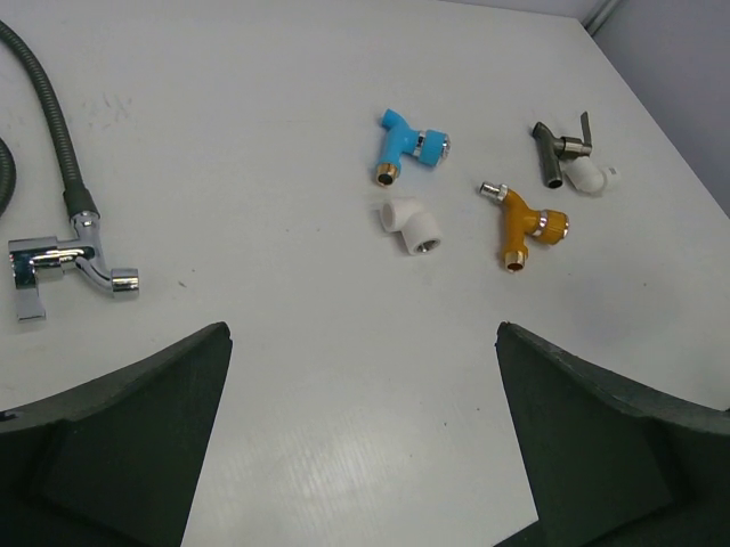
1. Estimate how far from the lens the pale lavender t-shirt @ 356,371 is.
This image doesn't seem to have a pale lavender t-shirt in it.
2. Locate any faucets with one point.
398,144
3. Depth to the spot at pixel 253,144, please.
0.454m.
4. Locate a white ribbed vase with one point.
I can't spot any white ribbed vase.
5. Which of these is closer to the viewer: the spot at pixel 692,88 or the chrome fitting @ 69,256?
The chrome fitting @ 69,256.
